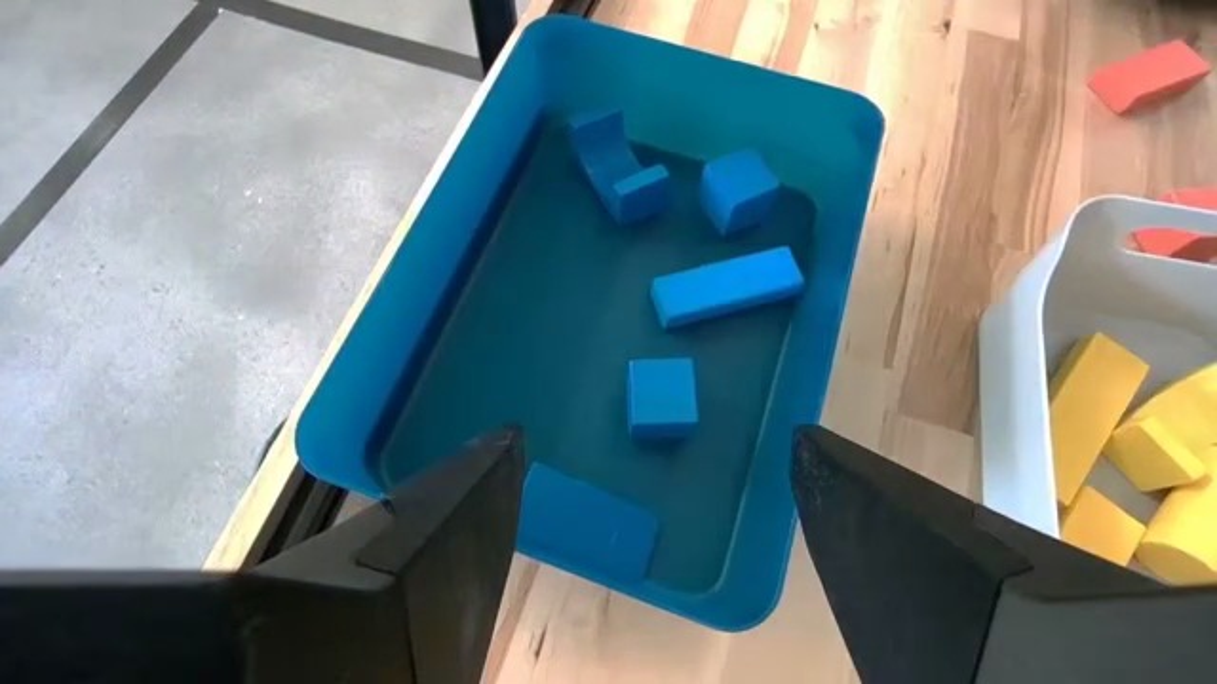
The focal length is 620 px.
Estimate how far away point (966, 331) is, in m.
0.32
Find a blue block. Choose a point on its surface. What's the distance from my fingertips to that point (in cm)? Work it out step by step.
Where the fingertips would meet: pixel (669, 455), depth ≈ 11.0 cm
Blue block: pixel (736, 284), depth ≈ 31.2 cm
Ahead = object depth - fingertip depth = 31.2 - 11.0 = 20.2 cm
Right of the fingertips ≈ 5.3 cm
Down from the fingertips ≈ -5.1 cm
Distance = sqrt(ahead^2 + right^2 + down^2) = sqrt(20.2^2 + 5.3^2 + (-5.1)^2) = 21.5 cm
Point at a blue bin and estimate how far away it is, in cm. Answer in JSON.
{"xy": [504, 325], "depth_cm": 31.8}
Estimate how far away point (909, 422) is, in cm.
30.2
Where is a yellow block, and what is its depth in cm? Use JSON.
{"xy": [1100, 373], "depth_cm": 29.4}
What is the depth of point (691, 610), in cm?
24.0
